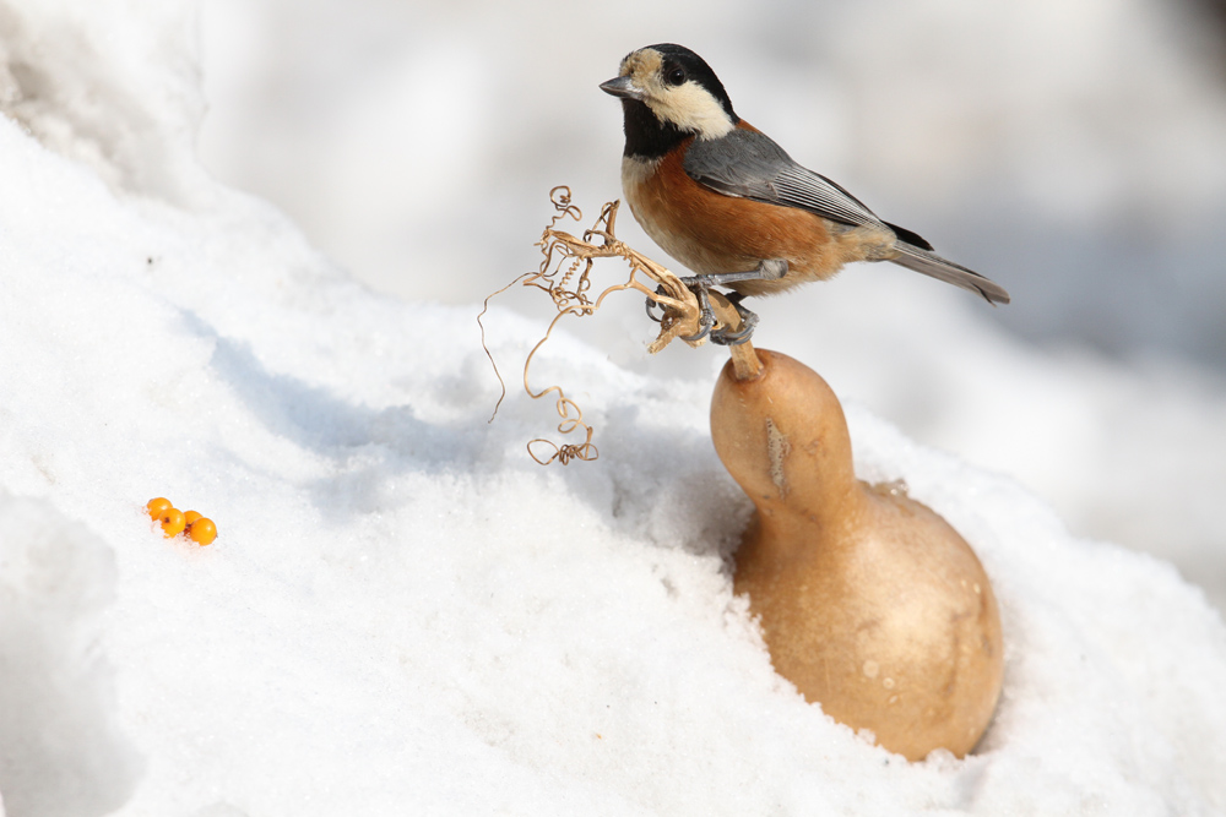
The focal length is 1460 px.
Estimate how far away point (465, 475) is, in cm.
43.2
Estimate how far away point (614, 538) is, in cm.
43.5
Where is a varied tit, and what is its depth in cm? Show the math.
Position in the image: (744, 194)
Edge pixels: (601, 87), (1005, 300)
Size in pixels = √((1005 − 601)² + (300 − 87)²) = 457 px
Real size ≈ 12.8 cm
Distance = focal length × real size ÷ size in pixels = 1460 × 12.8 ÷ 457 = 40.9 cm
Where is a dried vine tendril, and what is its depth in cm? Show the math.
Position in the image: (578, 300)
Edge pixels: (546, 464), (617, 202)
Size in pixels = √((617 − 546)² + (464 − 202)²) = 271 px
Real size ≈ 7.3 cm
Distance = focal length × real size ÷ size in pixels = 1460 × 7.3 ÷ 271 = 39.3 cm
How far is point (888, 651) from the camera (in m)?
0.417
